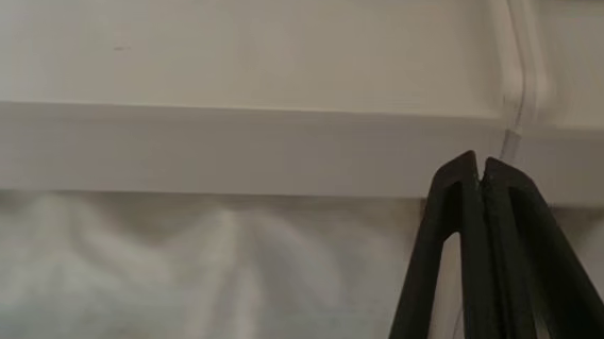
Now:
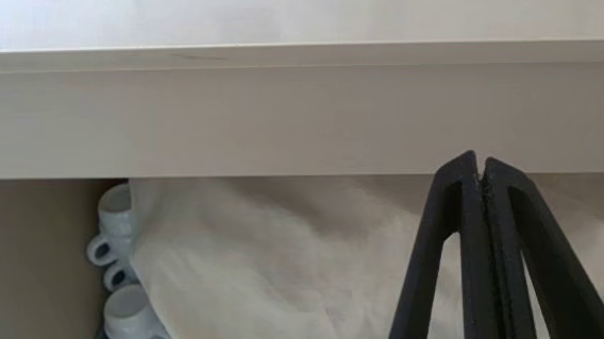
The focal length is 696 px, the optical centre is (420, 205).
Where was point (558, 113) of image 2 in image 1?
[64, 152]
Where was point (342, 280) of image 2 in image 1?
[2, 250]
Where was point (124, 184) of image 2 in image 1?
out of view
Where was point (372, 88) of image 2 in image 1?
out of view
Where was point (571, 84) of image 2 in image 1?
[62, 133]
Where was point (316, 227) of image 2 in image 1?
out of view
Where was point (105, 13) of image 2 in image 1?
out of view
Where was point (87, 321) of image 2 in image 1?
out of view
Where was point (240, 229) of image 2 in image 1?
out of view
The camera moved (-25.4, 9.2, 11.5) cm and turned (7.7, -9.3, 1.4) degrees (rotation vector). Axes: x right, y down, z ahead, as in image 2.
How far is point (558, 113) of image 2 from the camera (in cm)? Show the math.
Same point in image 1: (64, 152)
Lens distortion: small
Corrected for the turn = (64, 152) rotated by (-7.7, 9.3, -1.4) degrees = (197, 253)
Disparity in x = 197 - 558 = -361 px
Pixels from centre = 197 - 420 = -223 px
Depth = (focal length * move right - pixels from centre * move ahead) / disparity = (696 * (-25.4) - (-223) * 11.5) / (-361) = (-17678.4 - (-2564.5)) / (-361) = -15113.9 / (-361) = 41.9 cm
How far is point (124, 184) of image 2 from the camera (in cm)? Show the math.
Same point in image 1: out of view, so can't triangulate
Depth by eye ≈ 78.5 cm
